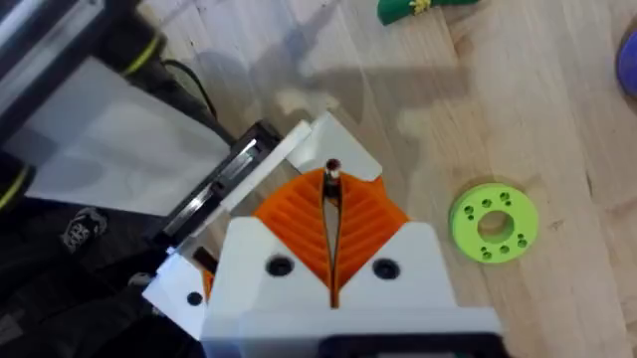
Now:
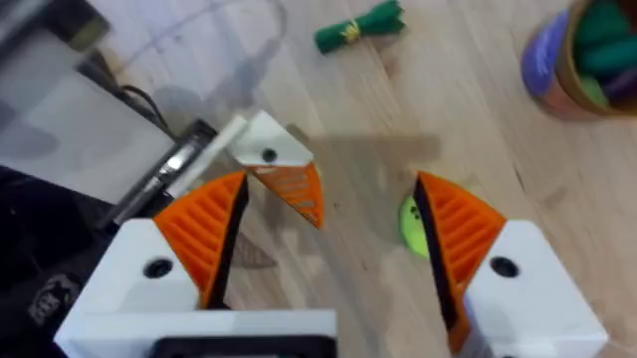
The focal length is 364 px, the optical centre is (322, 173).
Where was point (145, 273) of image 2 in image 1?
on the gripper
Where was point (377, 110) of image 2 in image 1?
[440, 95]
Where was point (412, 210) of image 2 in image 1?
[466, 209]
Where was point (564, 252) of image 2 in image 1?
[625, 264]
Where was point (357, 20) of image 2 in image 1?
out of view
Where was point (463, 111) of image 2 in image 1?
[538, 103]
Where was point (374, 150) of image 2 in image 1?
[431, 139]
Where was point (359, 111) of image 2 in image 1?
[419, 94]
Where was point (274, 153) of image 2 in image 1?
[337, 162]
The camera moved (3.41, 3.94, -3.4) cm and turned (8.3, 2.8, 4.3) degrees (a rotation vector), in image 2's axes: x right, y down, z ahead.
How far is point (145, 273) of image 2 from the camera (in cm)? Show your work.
Match in image 1: it moves with the camera, so can't triangulate
Depth ~ 11.5 cm
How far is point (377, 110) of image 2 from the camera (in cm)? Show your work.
Match in image 1: (440, 95)
Lens distortion: small
Without the rotation = (440, 95) rotated by (-8.3, -2.8, -4.3) degrees = (414, 142)
Disparity in x = 414 - 377 = 37 px
Pixels from centre = 414 - 322 = 92 px
Depth = (focal length * move right - pixels from centre * move ahead) / disparity = (364 * 3.41 - 92 * (-3.4)) / 37 = (1241.24 - (-312.8)) / 37 = 1554.04 / 37 = 42.0 cm
